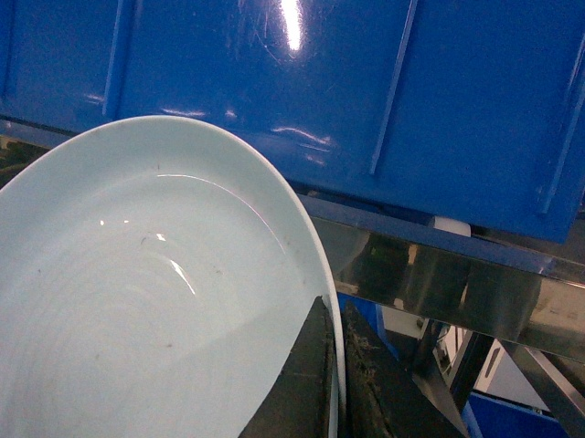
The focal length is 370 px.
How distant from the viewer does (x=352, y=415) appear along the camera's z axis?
0.260 ft

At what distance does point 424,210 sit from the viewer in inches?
7.82

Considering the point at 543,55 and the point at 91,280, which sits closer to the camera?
the point at 91,280

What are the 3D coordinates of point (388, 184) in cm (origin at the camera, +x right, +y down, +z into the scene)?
(4.9, -2.3, 19.9)

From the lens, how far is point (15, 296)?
0.485ft

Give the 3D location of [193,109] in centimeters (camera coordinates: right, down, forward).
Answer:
(-6.0, -6.9, 21.2)

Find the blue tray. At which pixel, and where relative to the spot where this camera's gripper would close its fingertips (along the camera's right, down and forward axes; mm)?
(265, 82), offset (-27, -104, 104)

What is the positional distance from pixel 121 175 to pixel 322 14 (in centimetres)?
13.7

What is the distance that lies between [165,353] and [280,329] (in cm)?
4.1

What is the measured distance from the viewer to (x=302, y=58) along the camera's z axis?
7.94 inches

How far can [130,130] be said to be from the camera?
0.137 m

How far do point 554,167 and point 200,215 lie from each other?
17.3 cm

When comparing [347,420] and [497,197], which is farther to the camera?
[497,197]

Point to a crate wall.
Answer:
(320,91)

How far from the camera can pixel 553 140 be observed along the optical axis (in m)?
0.182

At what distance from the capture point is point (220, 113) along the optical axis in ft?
0.681

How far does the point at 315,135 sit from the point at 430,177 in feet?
0.217

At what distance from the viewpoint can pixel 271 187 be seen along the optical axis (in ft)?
0.359

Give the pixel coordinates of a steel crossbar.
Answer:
(439,265)

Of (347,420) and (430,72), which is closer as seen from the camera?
(347,420)
